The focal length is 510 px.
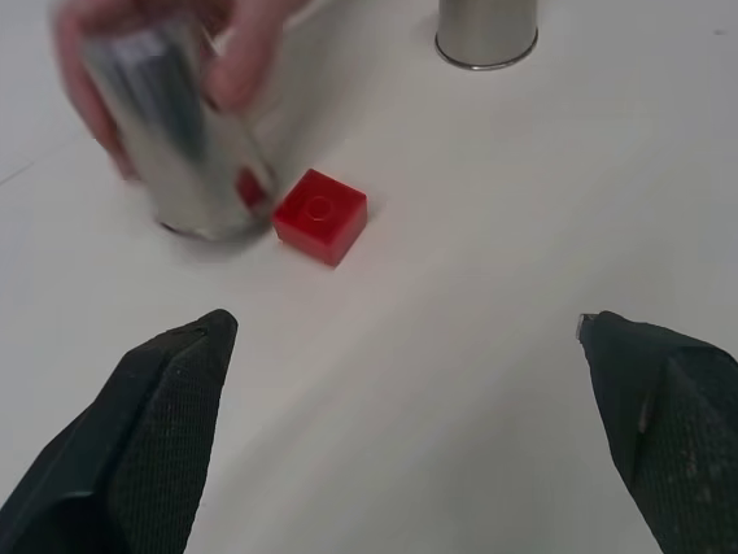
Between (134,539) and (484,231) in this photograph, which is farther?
(484,231)

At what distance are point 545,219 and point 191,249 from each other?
6.83 inches

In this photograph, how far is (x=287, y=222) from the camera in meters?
0.235

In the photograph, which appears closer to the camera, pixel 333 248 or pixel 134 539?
pixel 134 539

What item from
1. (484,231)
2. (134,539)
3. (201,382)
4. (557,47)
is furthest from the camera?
(557,47)

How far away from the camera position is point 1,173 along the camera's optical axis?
0.319 m

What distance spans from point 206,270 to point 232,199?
0.136ft

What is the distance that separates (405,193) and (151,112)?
0.393 feet

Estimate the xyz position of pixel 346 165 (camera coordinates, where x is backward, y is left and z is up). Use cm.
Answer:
(-27.2, 1.2, 5.9)

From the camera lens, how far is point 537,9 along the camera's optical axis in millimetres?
311

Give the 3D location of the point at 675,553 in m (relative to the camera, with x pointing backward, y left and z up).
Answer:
(-0.070, -0.042, -0.038)

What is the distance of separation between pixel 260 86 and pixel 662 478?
19.7 centimetres

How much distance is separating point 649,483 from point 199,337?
7.4cm

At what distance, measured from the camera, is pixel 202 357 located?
83mm

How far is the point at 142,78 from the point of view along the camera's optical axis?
193 millimetres

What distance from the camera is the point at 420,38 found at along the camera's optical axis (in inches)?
12.45

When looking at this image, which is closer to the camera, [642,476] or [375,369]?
[642,476]

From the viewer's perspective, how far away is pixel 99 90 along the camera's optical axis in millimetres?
205

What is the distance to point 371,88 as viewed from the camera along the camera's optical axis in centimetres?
30.0

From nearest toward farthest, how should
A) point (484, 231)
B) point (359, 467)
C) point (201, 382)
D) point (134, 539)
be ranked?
point (134, 539) → point (201, 382) → point (359, 467) → point (484, 231)

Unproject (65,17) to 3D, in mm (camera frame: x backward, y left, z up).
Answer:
(-207, 123, 106)

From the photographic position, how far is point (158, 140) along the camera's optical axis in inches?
8.27

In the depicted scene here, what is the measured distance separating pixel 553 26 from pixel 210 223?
228 mm
